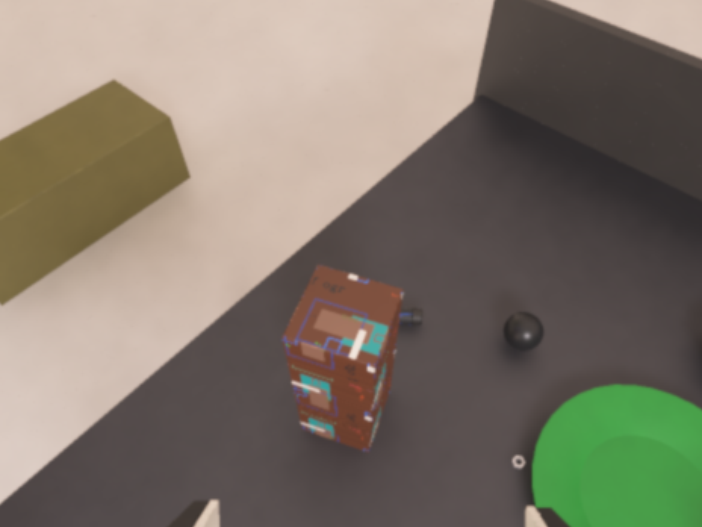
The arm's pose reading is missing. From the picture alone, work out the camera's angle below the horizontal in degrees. ~53°
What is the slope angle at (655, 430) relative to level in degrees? ~20°
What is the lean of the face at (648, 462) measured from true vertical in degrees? ~90°
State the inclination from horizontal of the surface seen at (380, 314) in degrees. ~0°
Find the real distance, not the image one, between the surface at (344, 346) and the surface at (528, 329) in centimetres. ~24.5 centimeters
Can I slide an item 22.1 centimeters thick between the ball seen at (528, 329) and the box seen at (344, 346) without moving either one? no
